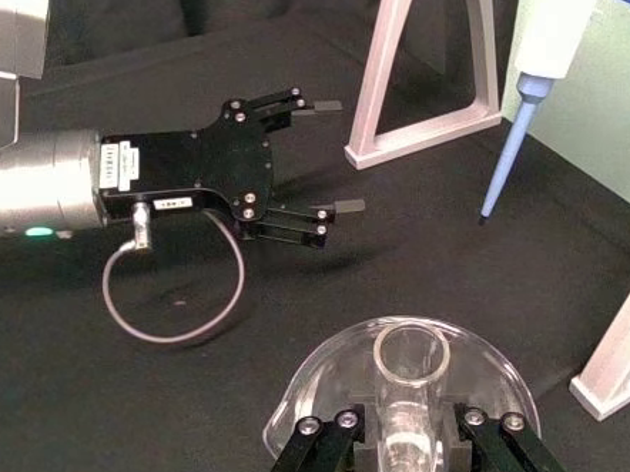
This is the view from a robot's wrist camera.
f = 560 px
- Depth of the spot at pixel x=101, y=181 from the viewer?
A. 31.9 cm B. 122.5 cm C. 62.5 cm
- A
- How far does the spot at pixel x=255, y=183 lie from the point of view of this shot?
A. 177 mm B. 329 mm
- B
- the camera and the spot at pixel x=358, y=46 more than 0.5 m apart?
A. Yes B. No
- A
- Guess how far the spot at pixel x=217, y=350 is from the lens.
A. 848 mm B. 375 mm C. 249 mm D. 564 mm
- B
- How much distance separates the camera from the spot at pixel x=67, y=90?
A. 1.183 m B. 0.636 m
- B
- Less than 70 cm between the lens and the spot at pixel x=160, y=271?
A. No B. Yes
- B
